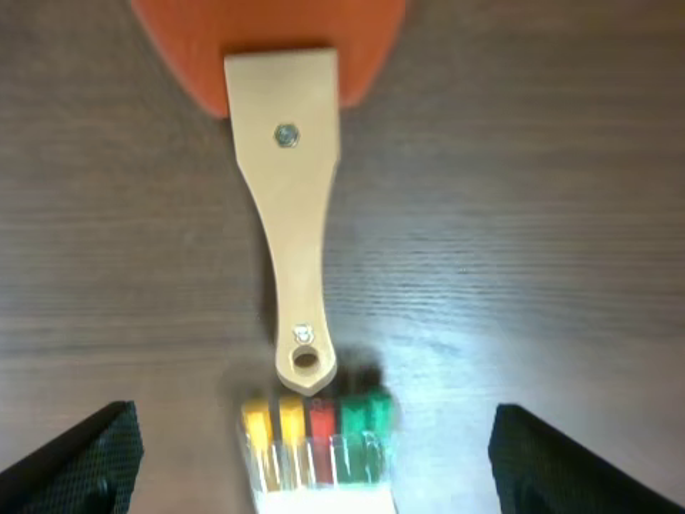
how far is the spot at (x=2, y=52) from the spot at (x=261, y=403) in real life
Answer in a sentence.
Answer: The real-world distance between the spot at (x=261, y=403) and the spot at (x=2, y=52) is approximately 0.165 meters.
I'm trying to figure out if the spot at (x=557, y=207) or the spot at (x=590, y=379) is closer to the camera. Which? Answer in a sentence.
Answer: For the spot at (x=557, y=207) versus the spot at (x=590, y=379), closer to the camera is the spot at (x=557, y=207).
Depth reading at the spot at (x=451, y=399)? Answer in a sentence.
Answer: The camera depth at the spot at (x=451, y=399) is 0.228 meters.
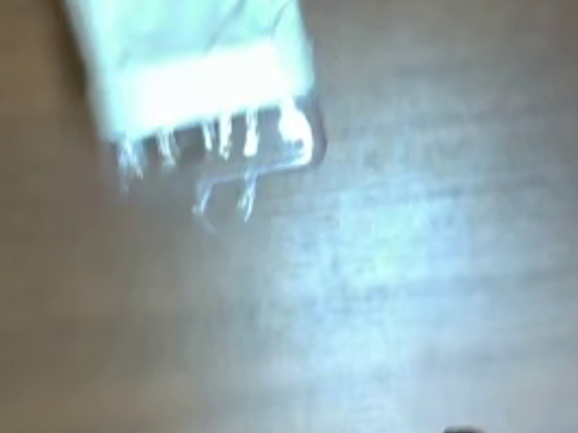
how far is the spot at (x=55, y=14) from the spot at (x=87, y=126) in real life
Answer in a sentence.
Answer: The real-world distance between the spot at (x=87, y=126) and the spot at (x=55, y=14) is approximately 0.040 meters.
I'm trying to figure out if the spot at (x=243, y=412) or the spot at (x=55, y=14) is closer to the camera. Which? Answer in a sentence.
Answer: For the spot at (x=243, y=412) versus the spot at (x=55, y=14), closer to the camera is the spot at (x=55, y=14).
Depth reading at the spot at (x=555, y=187)? Answer in a sentence.
Answer: The camera depth at the spot at (x=555, y=187) is 0.300 meters.
